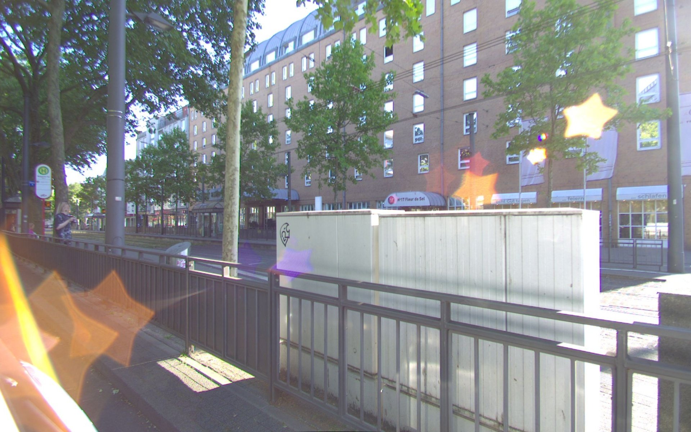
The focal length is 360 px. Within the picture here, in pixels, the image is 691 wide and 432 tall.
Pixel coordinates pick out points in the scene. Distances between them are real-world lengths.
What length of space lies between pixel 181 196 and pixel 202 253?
21.7 m

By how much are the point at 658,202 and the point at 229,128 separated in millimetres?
26888

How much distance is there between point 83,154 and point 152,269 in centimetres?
3927

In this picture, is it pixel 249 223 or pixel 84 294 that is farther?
pixel 249 223

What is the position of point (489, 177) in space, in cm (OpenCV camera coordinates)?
(1173, -285, 2819)

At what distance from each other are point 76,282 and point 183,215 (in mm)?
64016

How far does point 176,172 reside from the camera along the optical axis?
37013 mm

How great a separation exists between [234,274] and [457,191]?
24.1 metres

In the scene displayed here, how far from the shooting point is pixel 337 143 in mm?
21354

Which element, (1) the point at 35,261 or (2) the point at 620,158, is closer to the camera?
(1) the point at 35,261

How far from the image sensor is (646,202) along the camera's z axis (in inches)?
868

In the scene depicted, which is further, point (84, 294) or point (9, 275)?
point (9, 275)

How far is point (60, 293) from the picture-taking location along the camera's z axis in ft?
22.5

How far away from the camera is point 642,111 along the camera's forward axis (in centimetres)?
1141

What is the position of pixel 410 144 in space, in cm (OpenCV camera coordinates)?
(651, -630, 3332)

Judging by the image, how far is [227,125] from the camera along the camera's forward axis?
4235 mm

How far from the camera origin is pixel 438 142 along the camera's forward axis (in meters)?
31.4

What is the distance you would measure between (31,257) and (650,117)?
63.4 ft

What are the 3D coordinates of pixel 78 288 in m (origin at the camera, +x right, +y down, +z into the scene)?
(-5.45, 1.49, 7.48)

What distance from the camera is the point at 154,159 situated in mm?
38955

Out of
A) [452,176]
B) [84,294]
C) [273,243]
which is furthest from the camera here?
[452,176]

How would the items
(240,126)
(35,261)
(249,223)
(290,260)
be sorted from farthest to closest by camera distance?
(249,223) > (290,260) > (35,261) > (240,126)

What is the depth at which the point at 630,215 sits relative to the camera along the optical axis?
27141 mm
